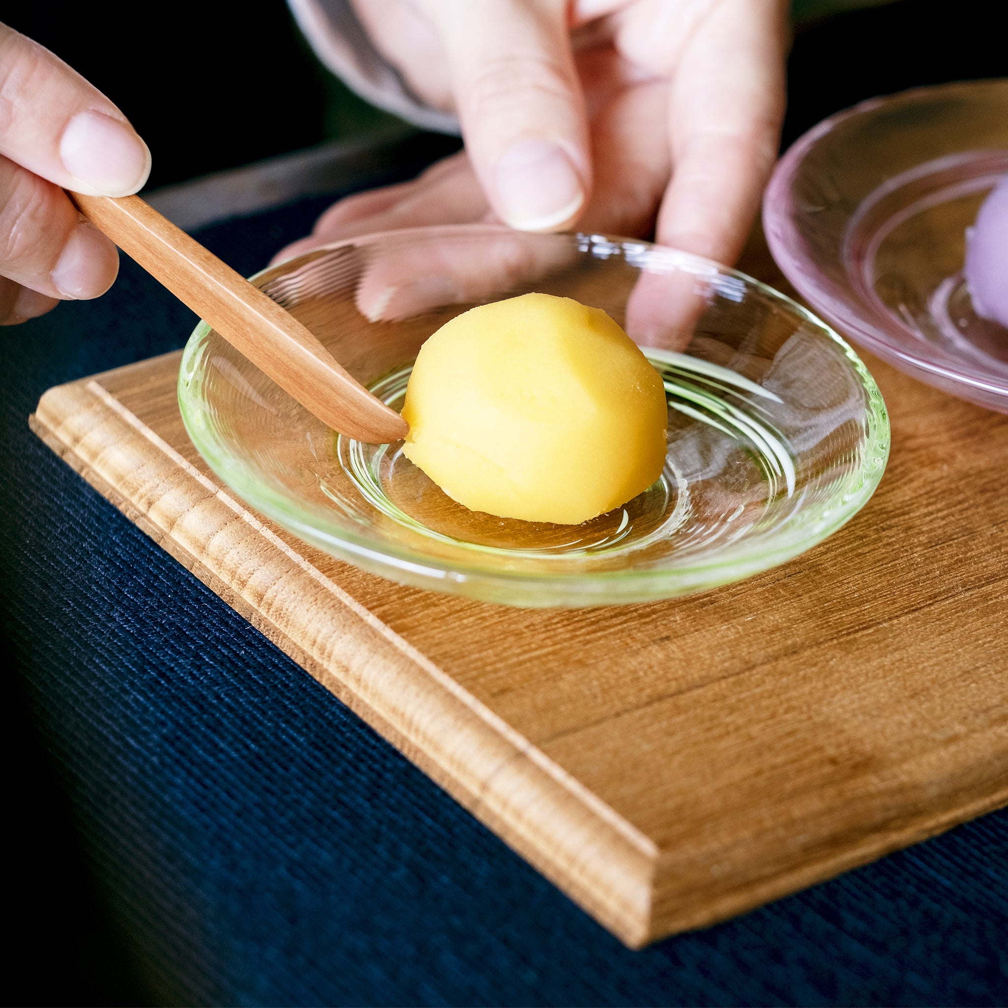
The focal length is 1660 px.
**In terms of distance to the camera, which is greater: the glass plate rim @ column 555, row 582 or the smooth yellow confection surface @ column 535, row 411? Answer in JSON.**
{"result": "smooth yellow confection surface"}

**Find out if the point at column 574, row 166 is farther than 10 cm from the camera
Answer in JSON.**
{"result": true}

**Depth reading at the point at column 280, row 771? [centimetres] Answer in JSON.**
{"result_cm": 25.3}

